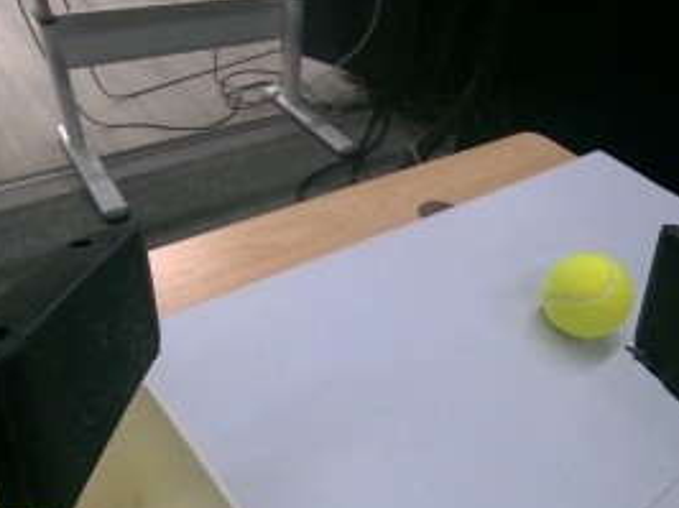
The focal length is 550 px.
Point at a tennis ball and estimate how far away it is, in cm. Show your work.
Position in the image: (590, 282)
Opposite edges: (588, 254), (588, 338)
Size in pixels = 338 - 254 = 84 px
Actual size ≈ 6.3 cm
Distance from the camera = focal length * actual size / size in pixels = 550 * 6.3 / 84 = 41.2 cm
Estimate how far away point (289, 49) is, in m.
1.909
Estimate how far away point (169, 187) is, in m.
1.634
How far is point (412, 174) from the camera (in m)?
0.632
